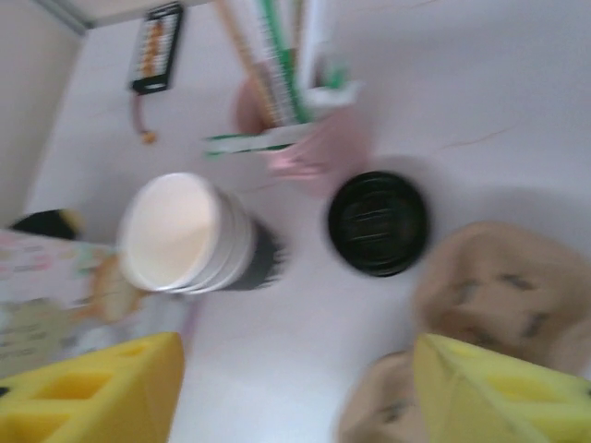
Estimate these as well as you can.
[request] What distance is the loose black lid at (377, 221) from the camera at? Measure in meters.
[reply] 0.322
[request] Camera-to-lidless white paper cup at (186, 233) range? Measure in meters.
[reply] 0.279
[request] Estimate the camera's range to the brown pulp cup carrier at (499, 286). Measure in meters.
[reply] 0.273
